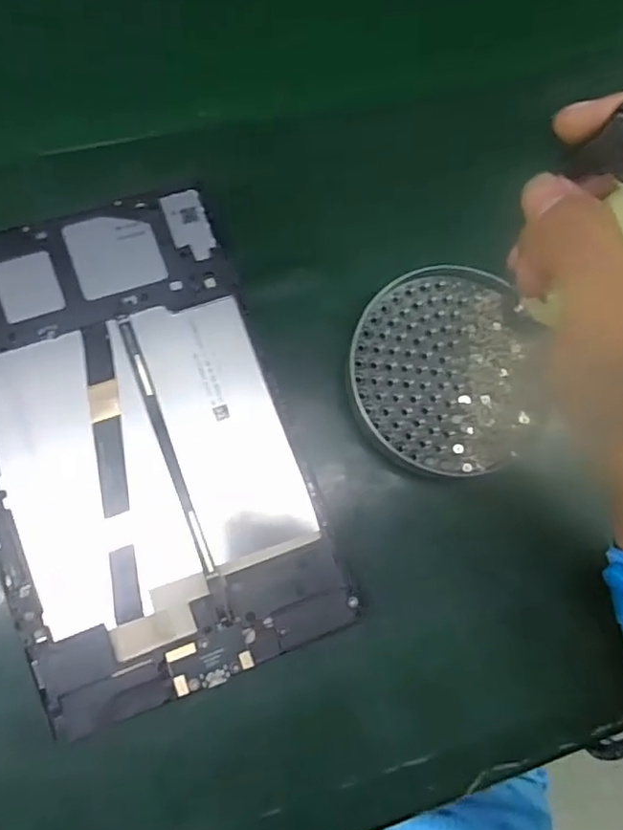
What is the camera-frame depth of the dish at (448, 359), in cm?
33.9
